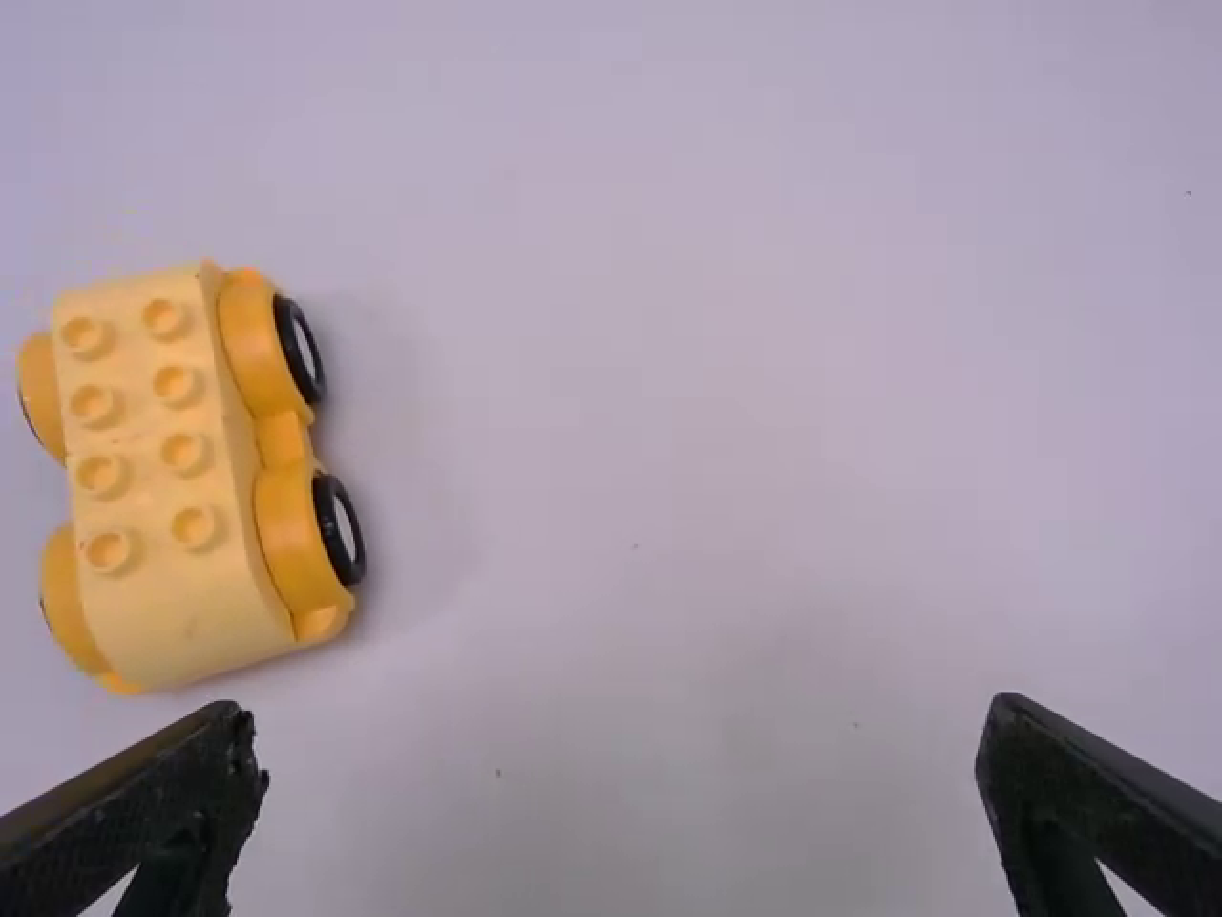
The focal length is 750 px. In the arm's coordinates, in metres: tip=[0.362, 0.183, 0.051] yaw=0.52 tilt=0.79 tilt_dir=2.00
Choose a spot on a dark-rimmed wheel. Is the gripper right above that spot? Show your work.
Dark-rimmed wheel: pixel (333, 505)
Going straight down, the gripper lands at: (588, 735)
Error right in the picture: about -0.057 m
Error up in the picture: about 0.048 m
Picture right, in the arm's axes = (cos(yaw), sin(yaw)) = (cos(0.52), sin(0.52)) = (0.868, 0.497)
Picture up, in the arm's axes = (-sin(yaw), cos(yaw)) = (-0.497, 0.868)
Move = error right * picture right + error up * picture up = -0.057 * (0.868, 0.497) + 0.048 * (-0.497, 0.868) = (-0.073, 0.013) m
Target = tip + move = (0.362, 0.183) + (-0.073, 0.013) = (0.289, 0.196) m
Length of the move = sqrt((-0.073)^2 + 0.013^2) = 0.074 m
Lined up (within 0.02 m)? 0.074 >= 0.02, so no
